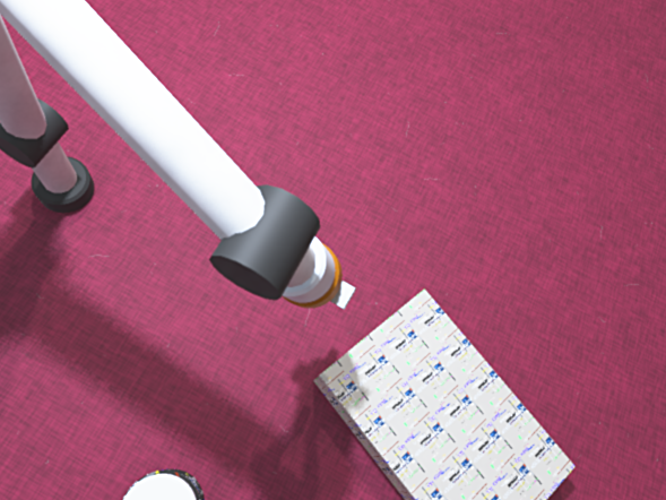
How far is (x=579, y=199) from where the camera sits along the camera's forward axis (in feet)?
2.980

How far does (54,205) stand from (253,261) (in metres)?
0.499

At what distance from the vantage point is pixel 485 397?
0.702 meters

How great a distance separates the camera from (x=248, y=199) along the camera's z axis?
1.186 feet

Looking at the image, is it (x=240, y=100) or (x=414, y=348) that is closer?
(x=414, y=348)

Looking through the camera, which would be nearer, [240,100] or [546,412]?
[546,412]

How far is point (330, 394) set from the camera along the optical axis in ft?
2.256

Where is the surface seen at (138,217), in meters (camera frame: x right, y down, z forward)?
(-0.279, -0.046, 0.768)

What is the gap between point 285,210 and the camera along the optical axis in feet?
1.207

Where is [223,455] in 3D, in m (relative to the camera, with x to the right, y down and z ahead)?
(-0.138, 0.258, 0.679)

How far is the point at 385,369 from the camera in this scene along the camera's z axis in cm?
69.3

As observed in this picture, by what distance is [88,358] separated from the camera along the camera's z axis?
2.271 feet

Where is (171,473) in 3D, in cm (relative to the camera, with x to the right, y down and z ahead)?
(-17.7, 24.5, 59.2)

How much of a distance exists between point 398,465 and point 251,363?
0.229 meters

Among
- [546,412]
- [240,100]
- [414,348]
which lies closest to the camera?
[414,348]

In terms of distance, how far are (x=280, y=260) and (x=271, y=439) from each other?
1.352 ft

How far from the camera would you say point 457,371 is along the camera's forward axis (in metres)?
0.708

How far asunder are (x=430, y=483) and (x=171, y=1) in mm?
849

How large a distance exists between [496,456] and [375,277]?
28.7 centimetres

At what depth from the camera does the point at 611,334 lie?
0.829m

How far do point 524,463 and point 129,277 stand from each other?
0.573 meters

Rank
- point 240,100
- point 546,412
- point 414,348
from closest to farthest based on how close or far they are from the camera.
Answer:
point 414,348, point 546,412, point 240,100
